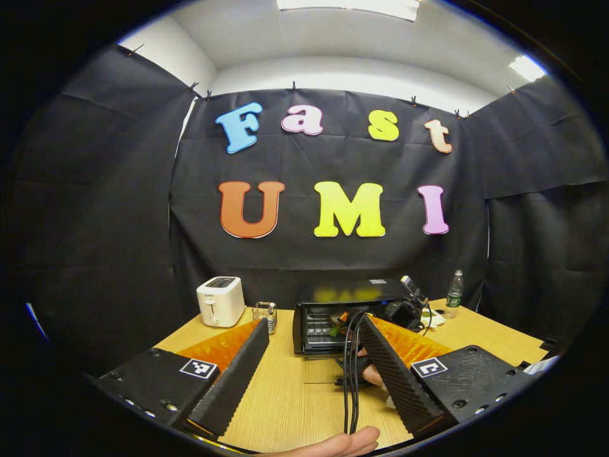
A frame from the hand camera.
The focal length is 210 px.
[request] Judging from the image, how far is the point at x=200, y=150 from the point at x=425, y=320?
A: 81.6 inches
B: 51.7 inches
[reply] B
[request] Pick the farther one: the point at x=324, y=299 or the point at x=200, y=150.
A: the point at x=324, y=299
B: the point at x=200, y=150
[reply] B
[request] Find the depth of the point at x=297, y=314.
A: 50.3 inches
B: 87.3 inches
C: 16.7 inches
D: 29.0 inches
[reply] C
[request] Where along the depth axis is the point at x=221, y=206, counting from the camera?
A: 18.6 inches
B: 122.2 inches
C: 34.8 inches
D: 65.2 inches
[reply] C
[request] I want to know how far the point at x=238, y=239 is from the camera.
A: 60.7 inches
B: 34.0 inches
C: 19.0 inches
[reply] B
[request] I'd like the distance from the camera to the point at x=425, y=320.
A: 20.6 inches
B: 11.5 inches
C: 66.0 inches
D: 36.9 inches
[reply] A
